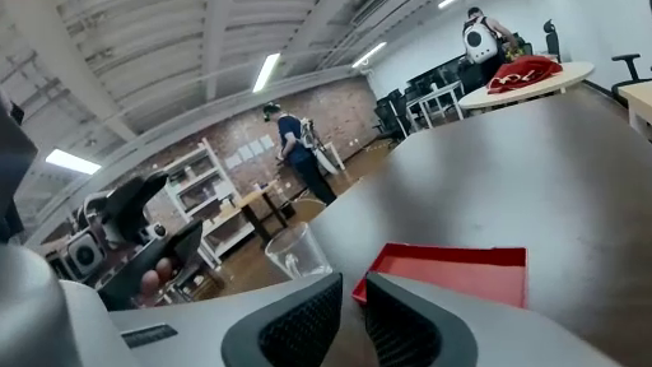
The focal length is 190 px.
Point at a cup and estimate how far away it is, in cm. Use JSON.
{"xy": [293, 250], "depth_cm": 28.9}
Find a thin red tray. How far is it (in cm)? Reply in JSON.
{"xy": [493, 273], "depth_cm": 19.9}
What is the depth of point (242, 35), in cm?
247.5
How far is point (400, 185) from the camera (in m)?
0.574
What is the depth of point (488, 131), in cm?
59.3
